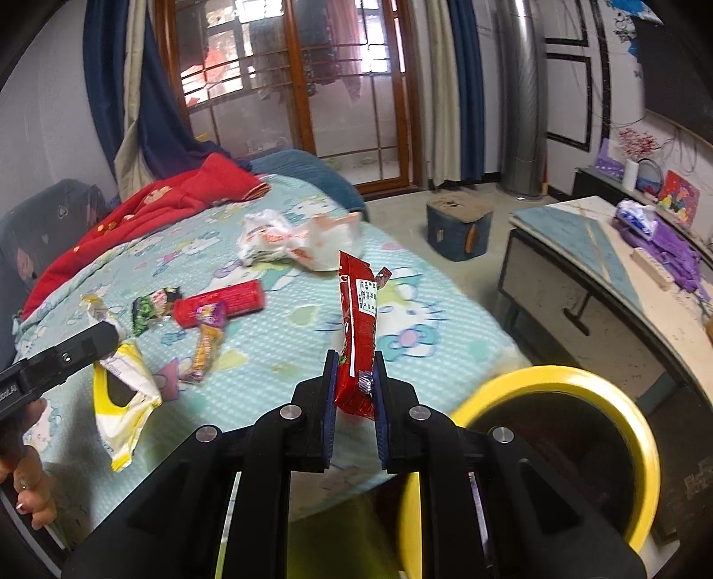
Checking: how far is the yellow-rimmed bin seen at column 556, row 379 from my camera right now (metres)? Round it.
~0.21 m
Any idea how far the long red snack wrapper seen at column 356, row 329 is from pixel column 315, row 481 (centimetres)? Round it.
~11 cm
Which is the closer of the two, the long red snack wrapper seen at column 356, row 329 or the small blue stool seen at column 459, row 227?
the long red snack wrapper
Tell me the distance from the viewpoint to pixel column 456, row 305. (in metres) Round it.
~0.23 m
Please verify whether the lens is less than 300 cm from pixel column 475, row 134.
yes
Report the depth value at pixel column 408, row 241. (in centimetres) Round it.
~144 cm
